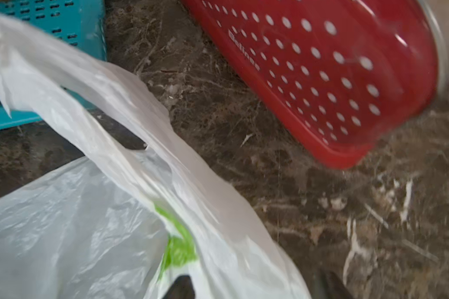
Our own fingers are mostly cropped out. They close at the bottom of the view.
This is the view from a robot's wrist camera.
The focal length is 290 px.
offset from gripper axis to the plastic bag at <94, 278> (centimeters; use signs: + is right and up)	-14.0, -13.4
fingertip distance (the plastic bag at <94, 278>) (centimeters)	22.0
